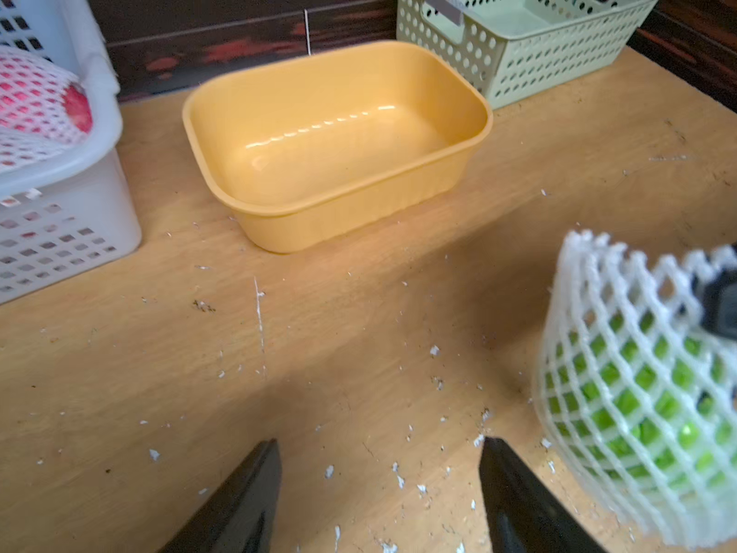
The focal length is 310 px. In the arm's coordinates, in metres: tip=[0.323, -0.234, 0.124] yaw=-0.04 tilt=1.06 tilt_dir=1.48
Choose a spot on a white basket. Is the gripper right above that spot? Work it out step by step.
White basket: at (15, 231)
Going straight down, the gripper lands at: (359, 478)
Gap right in the picture ≈ -0.204 m
Gap up in the picture ≈ 0.110 m
Picture right, in the arm's axes = (cos(yaw), sin(yaw)) = (cos(-0.04), sin(-0.04)) = (0.999, -0.040)
Picture up, in the arm's axes = (-sin(yaw), cos(yaw)) = (0.040, 0.999)
Move = gap right × picture right + gap up × picture up = -0.204 × (0.999, -0.040) + 0.110 × (0.040, 0.999) = (-0.199, 0.118) m
New position = tip + move = (0.323, -0.234) + (-0.199, 0.118) = (0.124, -0.116) m
Length of the move = √((-0.199)² + 0.118²) = 0.231 m
Lined up (within 0.02 m)? 0.231 ≥ 0.02, so no
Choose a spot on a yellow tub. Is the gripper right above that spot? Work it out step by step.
Yellow tub: at (328, 139)
Going straight down, the gripper lands at: (359, 478)
Gap right in the picture ≈ -0.040 m
Gap up in the picture ≈ 0.285 m
Picture right, in the arm's axes = (cos(yaw), sin(yaw)) = (cos(-0.04), sin(-0.04)) = (0.999, -0.040)
Picture up, in the arm's axes = (-sin(yaw), cos(yaw)) = (0.040, 0.999)
Move = gap right × picture right + gap up × picture up = -0.040 × (0.999, -0.040) + 0.285 × (0.040, 0.999) = (-0.029, 0.286) m
New position = tip + move = (0.323, -0.234) + (-0.029, 0.286) = (0.294, 0.052) m
Length of the move = √((-0.029)² + 0.286²) = 0.287 m
Lined up (within 0.02 m)? 0.287 ≥ 0.02, so no
